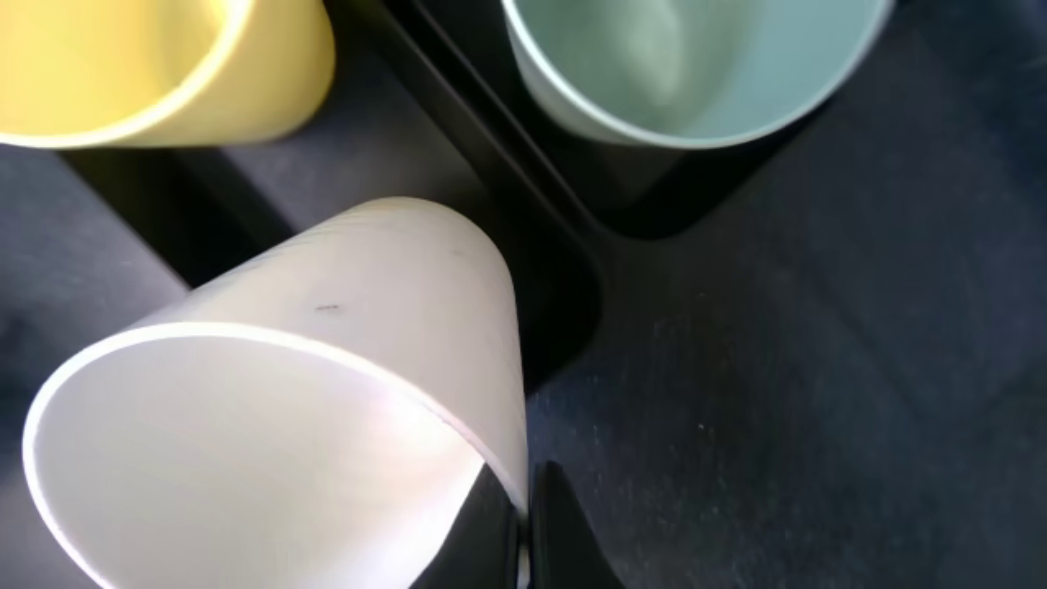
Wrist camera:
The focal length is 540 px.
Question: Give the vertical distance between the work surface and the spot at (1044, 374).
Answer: It's 0.0 inches up.

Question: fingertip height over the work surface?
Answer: The drop is 3.5 inches.

